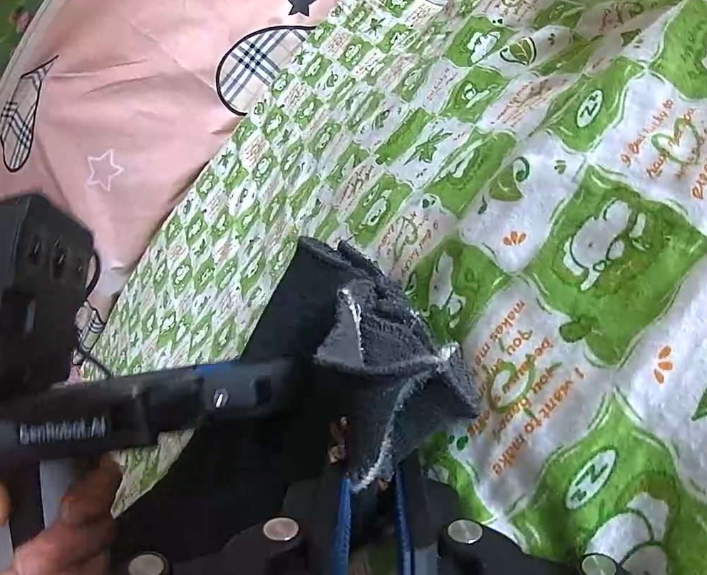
Operator: I need the actual distance from the spot at (x=407, y=255) to the spot at (x=656, y=347), not the on-screen one. Measure in inches. Return JSON.
Robot: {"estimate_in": 4.4}
Operator: How far does the spot at (x=156, y=401) lie from the point of view of this shot? Measure in inches. Return JSON.
Robot: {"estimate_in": 4.9}
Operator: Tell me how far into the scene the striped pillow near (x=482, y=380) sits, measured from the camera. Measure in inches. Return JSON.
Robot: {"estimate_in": null}
Operator: Can the camera see the pink quilt right now? Return JSON.
Robot: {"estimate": true}
